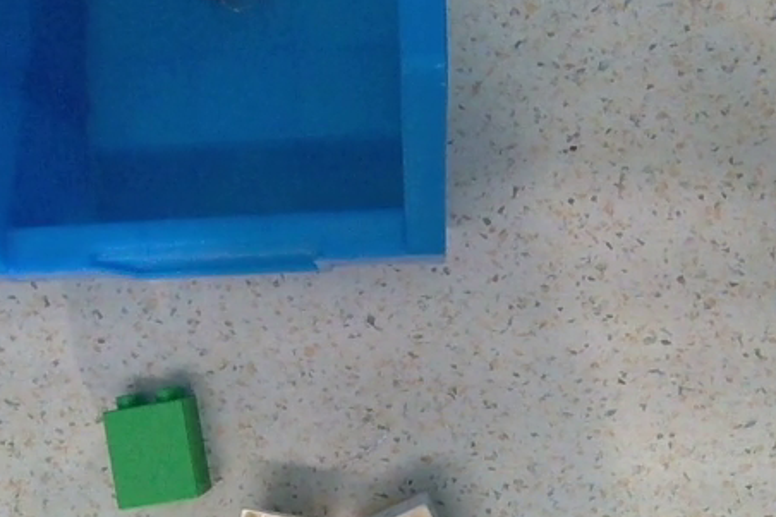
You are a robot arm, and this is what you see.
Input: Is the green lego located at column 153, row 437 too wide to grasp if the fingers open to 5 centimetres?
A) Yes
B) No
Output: B
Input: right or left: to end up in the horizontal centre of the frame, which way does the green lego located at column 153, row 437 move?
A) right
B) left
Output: A
